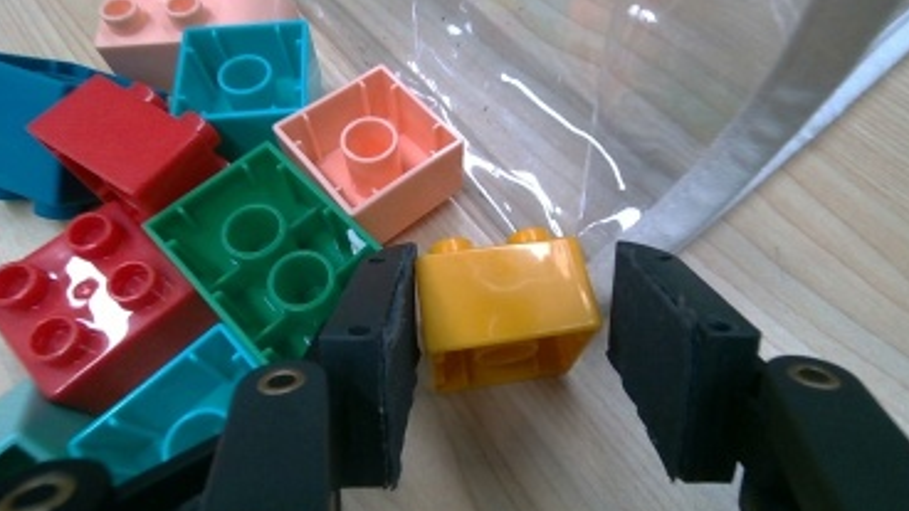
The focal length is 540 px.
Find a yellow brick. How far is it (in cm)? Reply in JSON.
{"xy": [510, 309], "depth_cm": 8.5}
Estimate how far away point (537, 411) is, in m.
0.12
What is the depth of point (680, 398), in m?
0.07
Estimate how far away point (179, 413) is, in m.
0.10
